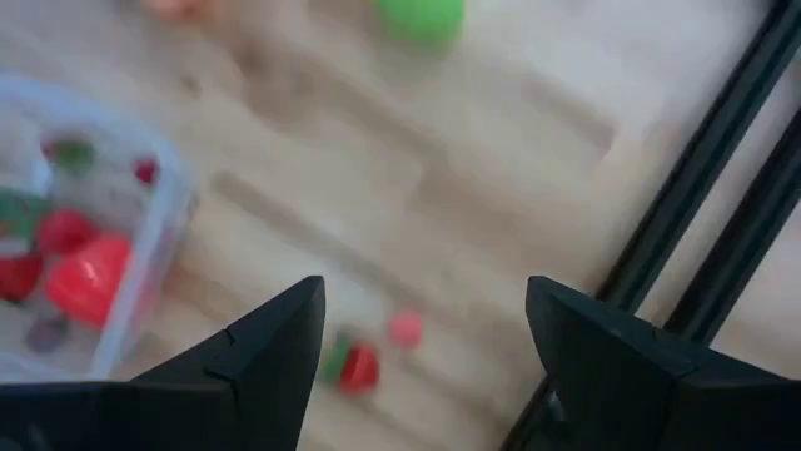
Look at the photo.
the red strawberry located at (20, 268) side relative to gripper (left/right): left
TCP to the red strawberry located at (20, 268) along tool axis: 6 inches
